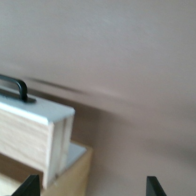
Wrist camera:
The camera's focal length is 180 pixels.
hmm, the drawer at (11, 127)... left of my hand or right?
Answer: left
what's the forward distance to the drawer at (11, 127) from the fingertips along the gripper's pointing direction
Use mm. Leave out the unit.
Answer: 211
